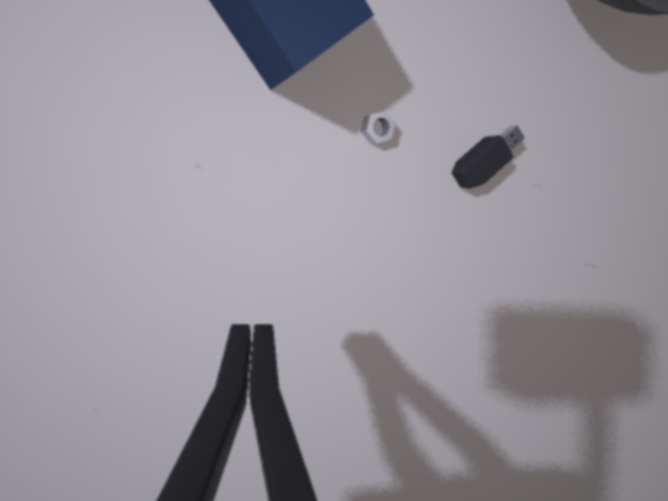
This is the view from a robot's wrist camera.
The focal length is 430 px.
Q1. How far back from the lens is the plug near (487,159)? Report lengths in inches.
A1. Approximately 8.3 inches.

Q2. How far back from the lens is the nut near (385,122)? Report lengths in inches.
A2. Approximately 7.7 inches.

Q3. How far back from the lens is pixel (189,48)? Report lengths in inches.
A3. Approximately 6.4 inches.

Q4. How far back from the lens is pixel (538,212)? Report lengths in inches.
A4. Approximately 9.6 inches.

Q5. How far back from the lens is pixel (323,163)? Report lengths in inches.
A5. Approximately 7.6 inches.

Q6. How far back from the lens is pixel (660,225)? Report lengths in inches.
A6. Approximately 11.0 inches.

